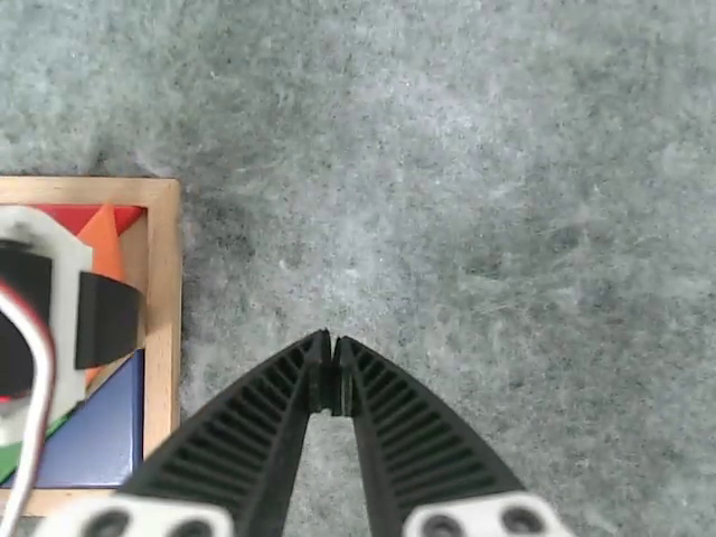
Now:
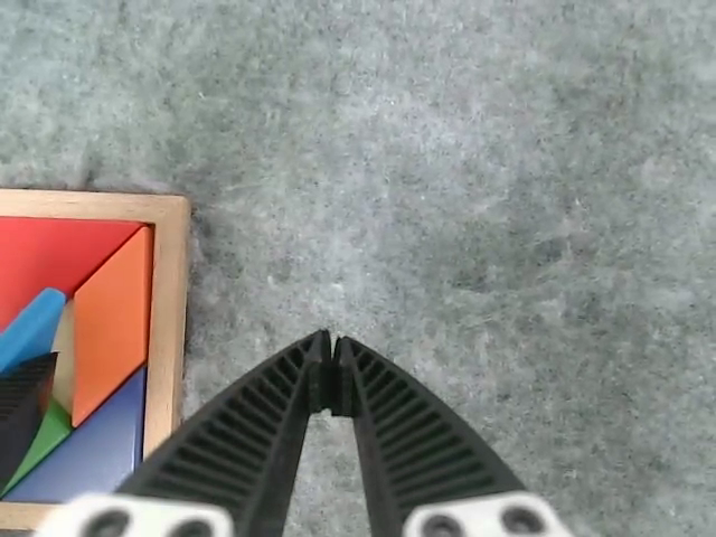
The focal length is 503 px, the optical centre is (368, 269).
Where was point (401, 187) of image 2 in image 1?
[415, 171]
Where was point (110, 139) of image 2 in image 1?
[120, 119]
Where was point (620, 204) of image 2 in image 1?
[639, 190]
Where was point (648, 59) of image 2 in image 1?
[671, 42]
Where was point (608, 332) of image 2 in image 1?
[623, 321]
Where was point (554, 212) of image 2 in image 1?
[572, 198]
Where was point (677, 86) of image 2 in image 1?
[701, 70]
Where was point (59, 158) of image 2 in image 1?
[69, 138]
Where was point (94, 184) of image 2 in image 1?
[104, 165]
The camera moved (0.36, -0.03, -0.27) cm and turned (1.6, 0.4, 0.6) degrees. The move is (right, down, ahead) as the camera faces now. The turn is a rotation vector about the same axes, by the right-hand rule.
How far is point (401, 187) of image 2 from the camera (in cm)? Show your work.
Same point in image 1: (415, 171)
Lens distortion: small
Without the rotation = (415, 171) rotated by (-1.6, -0.4, -0.6) degrees = (410, 185)
Parallax in x = 410 - 401 = 9 px, too small to triangulate
Estimated depth ≈ 19.8 cm
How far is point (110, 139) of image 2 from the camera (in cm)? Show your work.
Same point in image 1: (120, 119)
Lens distortion: small
Without the rotation = (120, 119) rotated by (-1.6, -0.4, -0.6) degrees = (116, 136)
Parallax in x = 116 - 110 = 6 px, too small to triangulate
Estimated depth ≈ 19.8 cm
